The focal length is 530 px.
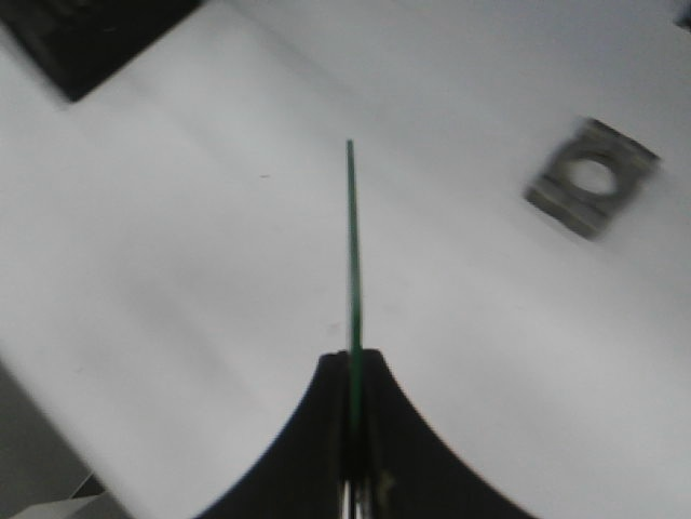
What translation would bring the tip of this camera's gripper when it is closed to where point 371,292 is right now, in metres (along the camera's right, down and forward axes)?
(0.010, -0.011, 0.126)

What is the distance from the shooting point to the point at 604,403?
0.220 m

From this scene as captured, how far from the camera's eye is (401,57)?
11.49 inches

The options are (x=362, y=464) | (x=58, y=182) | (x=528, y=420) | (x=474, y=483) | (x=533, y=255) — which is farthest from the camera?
(x=58, y=182)

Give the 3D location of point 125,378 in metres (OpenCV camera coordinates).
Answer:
(-0.099, 0.058, 0.235)

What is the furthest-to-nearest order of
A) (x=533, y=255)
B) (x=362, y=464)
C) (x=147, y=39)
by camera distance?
(x=147, y=39), (x=533, y=255), (x=362, y=464)

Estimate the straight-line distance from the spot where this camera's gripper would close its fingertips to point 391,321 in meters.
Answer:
0.121

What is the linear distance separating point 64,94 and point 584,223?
0.278 metres

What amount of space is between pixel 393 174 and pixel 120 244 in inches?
5.46

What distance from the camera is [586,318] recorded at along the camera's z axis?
0.233 metres

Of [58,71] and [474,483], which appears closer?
[474,483]

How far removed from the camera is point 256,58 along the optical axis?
0.298m

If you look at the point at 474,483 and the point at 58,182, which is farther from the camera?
the point at 58,182

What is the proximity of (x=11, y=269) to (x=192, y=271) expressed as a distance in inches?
3.51

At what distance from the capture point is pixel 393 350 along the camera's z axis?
0.763 feet

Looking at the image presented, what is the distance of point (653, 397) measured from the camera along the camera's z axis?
22.0 cm

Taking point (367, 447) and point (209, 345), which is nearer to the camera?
point (367, 447)

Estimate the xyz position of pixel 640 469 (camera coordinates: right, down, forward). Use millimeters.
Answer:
(115, 87, 210)

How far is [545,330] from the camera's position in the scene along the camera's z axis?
0.762 feet

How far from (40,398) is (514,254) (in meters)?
0.221

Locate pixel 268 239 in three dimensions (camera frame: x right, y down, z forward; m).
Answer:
(-0.039, -0.004, 0.256)

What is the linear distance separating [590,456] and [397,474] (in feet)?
0.578

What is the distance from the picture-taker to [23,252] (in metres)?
0.261

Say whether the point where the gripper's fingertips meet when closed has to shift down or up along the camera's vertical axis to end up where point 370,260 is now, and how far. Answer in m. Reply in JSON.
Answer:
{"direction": "up", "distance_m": 0.026}

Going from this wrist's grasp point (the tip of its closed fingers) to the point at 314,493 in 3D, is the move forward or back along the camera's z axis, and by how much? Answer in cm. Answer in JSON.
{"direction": "back", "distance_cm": 5.1}

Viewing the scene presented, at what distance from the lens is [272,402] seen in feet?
0.746

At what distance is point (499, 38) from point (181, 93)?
0.177m
